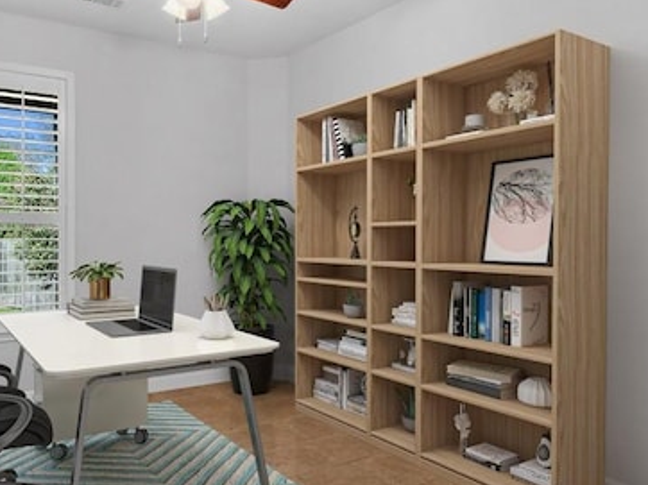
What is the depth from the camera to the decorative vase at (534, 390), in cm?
279.3
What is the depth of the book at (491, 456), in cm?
305.1
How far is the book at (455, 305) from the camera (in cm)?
321.1
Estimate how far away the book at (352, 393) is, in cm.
402.3
